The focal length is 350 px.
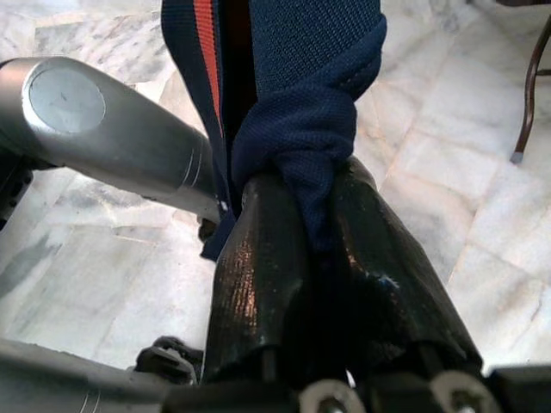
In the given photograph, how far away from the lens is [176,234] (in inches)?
34.95

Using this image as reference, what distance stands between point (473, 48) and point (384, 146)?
19.63 inches

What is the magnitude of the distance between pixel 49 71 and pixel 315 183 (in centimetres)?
28.1

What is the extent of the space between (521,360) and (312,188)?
0.878 metres

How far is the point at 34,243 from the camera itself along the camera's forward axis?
3.041ft

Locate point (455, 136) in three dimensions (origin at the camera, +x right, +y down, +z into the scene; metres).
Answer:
(0.509, -0.187, 0.979)

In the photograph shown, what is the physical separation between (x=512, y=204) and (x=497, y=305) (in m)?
0.264

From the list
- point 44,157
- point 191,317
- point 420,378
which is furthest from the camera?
point 191,317

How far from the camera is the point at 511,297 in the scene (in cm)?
76.4

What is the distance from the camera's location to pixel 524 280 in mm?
776

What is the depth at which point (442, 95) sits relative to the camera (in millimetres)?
1064

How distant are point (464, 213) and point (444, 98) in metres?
0.396

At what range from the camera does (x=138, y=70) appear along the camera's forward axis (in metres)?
1.083

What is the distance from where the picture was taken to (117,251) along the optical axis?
892mm

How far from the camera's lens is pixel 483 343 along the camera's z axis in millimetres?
735

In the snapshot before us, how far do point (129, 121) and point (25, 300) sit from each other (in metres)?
0.845

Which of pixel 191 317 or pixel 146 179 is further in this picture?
pixel 191 317

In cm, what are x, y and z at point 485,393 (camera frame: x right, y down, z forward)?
(3.9, 3.6, 6.5)

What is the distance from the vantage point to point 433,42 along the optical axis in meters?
1.183

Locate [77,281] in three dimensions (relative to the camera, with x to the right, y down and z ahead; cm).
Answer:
(-50.2, 20.2, 87.7)

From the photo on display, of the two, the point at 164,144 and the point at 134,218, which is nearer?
the point at 164,144

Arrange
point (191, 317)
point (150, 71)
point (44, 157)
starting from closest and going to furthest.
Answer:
point (44, 157), point (191, 317), point (150, 71)

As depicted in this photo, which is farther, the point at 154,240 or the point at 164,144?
the point at 154,240
